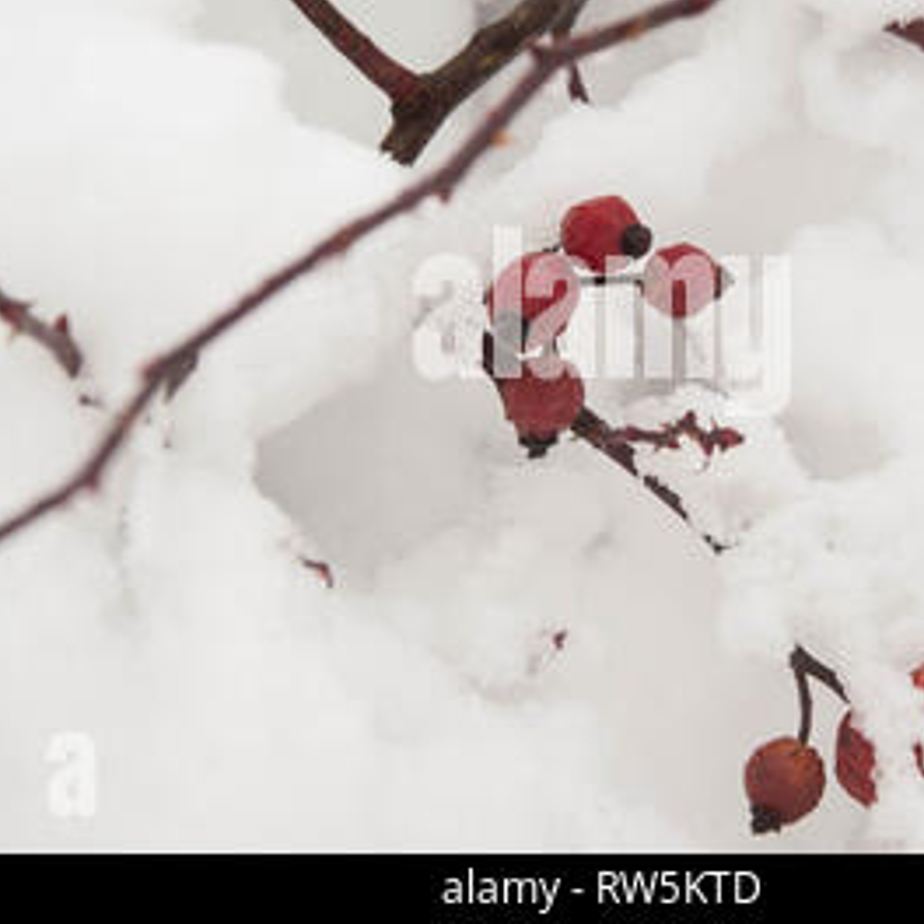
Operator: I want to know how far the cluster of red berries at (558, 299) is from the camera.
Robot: 30 centimeters or so.
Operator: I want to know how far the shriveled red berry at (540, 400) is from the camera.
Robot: 30 centimeters or so.
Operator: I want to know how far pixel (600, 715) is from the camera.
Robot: 30 centimeters or so.
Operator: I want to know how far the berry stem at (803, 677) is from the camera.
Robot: 29 centimeters or so.
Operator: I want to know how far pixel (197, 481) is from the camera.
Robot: 28 centimeters or so.
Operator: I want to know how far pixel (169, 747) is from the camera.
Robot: 26 centimeters or so.
